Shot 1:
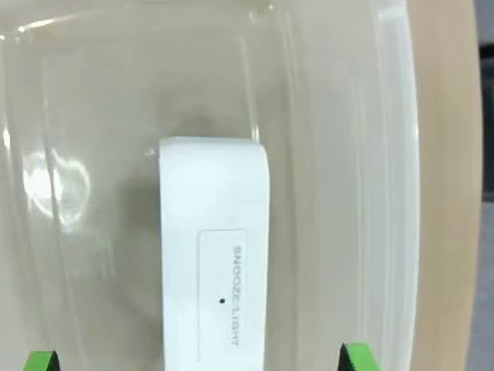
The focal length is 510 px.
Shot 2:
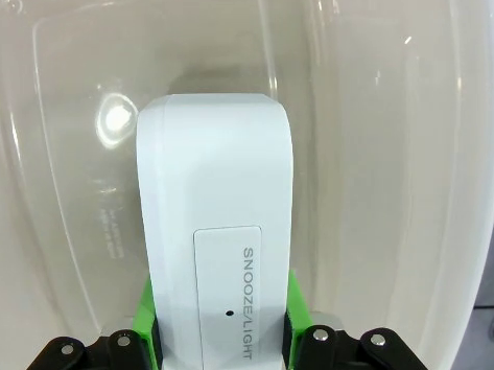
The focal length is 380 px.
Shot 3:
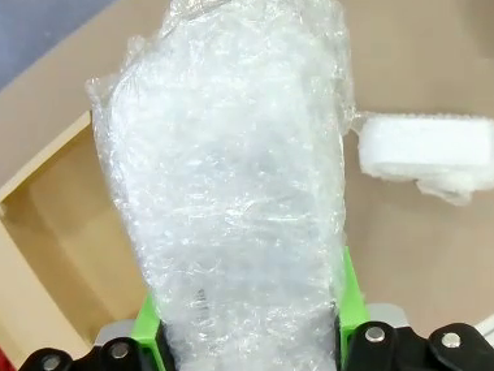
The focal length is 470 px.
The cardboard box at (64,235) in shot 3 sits 60.5 centimetres from the camera.
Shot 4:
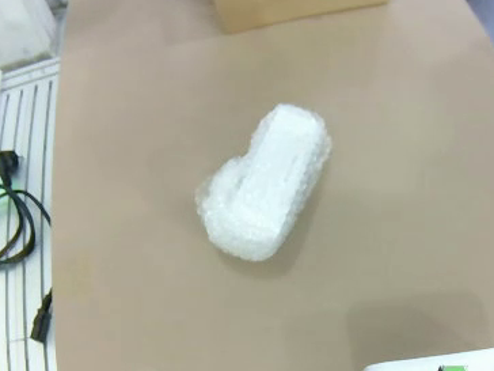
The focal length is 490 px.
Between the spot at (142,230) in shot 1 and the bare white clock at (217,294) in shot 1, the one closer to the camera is the bare white clock at (217,294) in shot 1.
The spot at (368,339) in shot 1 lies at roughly 24.5 centimetres from the camera.
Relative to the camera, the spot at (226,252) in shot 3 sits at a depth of 11.6 centimetres.
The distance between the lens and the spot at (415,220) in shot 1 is 20.9 centimetres.
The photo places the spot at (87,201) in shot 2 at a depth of 18.9 centimetres.
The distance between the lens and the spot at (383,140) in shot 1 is 21.6 centimetres.
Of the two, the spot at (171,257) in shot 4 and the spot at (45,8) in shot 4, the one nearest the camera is the spot at (171,257) in shot 4.
